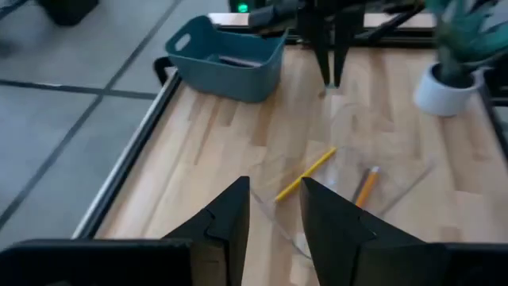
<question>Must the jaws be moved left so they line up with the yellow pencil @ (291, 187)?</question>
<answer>No.</answer>
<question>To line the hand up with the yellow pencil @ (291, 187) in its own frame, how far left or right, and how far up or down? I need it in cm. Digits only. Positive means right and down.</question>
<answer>[5.7, 18.6]</answer>
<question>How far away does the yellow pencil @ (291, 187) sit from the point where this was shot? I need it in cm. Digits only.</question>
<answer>49.0</answer>
